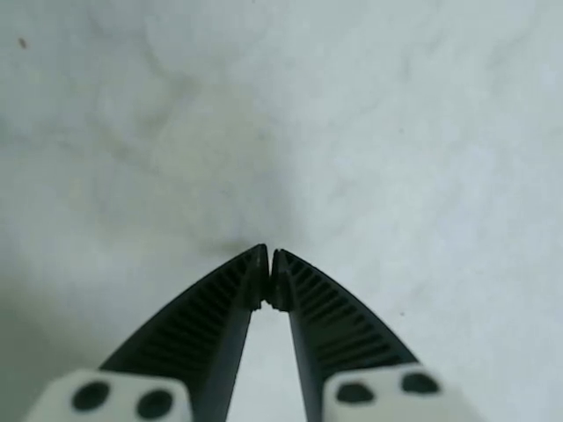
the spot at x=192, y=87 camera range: 0.107 m
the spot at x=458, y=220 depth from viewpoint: 0.125 m
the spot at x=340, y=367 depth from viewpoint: 0.079 m
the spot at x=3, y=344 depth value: 0.123 m
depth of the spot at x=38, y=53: 0.102 m
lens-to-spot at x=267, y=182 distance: 0.116 m
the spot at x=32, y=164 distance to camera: 0.109 m
